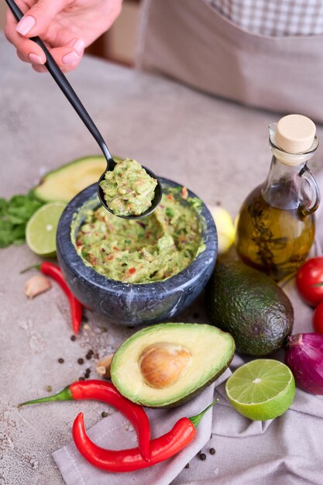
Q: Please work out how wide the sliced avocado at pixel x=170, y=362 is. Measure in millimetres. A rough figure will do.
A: 69 mm
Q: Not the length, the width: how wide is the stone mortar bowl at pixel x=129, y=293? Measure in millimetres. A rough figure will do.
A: 131 mm
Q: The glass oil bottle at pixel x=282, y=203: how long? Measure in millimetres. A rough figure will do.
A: 150 mm
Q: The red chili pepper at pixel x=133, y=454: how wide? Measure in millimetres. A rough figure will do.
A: 17 mm
